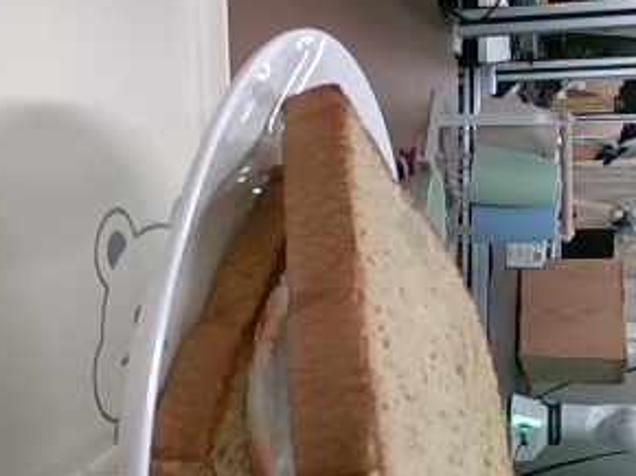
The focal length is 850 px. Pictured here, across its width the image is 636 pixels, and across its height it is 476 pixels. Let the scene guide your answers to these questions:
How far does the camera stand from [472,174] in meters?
1.105

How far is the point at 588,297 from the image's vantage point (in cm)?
287.0

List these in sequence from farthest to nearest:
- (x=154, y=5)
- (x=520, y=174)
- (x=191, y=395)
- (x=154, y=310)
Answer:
(x=520, y=174) > (x=154, y=5) > (x=191, y=395) > (x=154, y=310)

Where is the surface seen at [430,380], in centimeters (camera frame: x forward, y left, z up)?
(20.0, -2.5, -3.2)

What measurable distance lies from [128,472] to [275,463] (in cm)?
3.5

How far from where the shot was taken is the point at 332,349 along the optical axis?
0.562 feet

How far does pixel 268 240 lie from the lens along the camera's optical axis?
0.664 ft

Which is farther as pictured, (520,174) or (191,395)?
(520,174)

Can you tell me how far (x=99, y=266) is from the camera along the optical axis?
338mm

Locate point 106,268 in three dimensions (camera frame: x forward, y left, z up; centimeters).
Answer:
(34.2, 8.7, -1.3)

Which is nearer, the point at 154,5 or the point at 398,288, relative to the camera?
the point at 398,288

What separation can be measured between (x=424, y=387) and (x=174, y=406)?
2.19 inches

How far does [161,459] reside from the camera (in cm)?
18.4

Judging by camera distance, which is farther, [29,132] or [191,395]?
[29,132]

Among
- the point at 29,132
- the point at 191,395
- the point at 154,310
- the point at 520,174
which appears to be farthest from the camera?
the point at 520,174

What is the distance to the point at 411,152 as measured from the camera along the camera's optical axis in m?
1.012

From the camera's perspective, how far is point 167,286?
156 mm

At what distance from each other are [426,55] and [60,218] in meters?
0.889

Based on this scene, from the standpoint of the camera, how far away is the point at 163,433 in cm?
18.8

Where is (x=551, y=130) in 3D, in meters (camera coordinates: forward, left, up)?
(1.108, -0.286, 0.135)

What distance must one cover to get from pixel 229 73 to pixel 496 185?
0.721 m

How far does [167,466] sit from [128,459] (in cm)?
3.4
